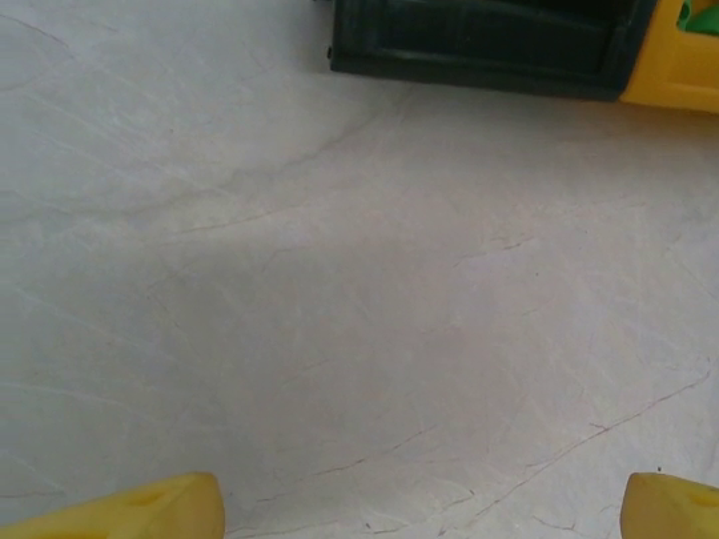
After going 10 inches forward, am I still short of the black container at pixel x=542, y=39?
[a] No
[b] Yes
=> a
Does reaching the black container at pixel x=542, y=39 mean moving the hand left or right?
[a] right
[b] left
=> a
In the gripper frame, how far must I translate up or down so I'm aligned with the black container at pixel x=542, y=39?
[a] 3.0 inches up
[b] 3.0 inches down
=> a
